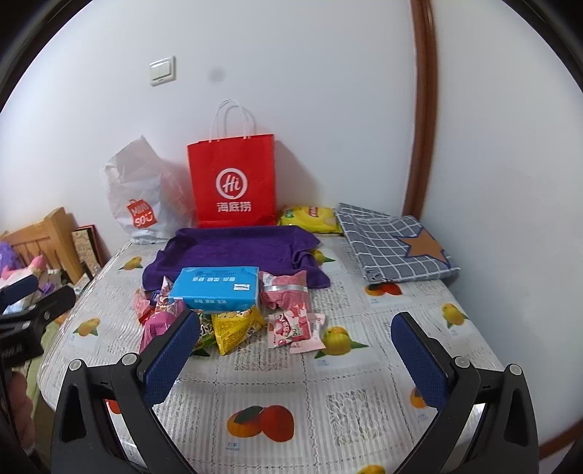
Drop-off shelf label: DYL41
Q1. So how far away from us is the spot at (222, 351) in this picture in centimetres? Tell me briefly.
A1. The distance from the camera to the spot at (222, 351) is 30.1 cm.

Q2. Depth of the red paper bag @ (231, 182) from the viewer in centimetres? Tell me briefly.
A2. Relative to the camera, the red paper bag @ (231, 182) sits at a depth of 54.9 cm.

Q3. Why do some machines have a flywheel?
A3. A flywheel stores spinning energy so the machine keeps turning at a steady speed.

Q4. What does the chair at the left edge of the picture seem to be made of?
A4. Wood

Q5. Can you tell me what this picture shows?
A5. A table with a fruit-patterned cover stands against a white wall, holding shopping bags, a purple cloth, a blue box and several colorful packets, with black gripper fingers at the edges of the view.

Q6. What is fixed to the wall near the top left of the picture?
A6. It is a small white box that looks like a wall switch.

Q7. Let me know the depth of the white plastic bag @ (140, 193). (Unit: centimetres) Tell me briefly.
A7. The white plastic bag @ (140, 193) has a depth from the camera of 48.2 cm.

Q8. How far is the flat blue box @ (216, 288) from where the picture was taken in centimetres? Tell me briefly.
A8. The flat blue box @ (216, 288) sits 35.0 cm from the camera.

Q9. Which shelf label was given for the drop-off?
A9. The label is DYL41.

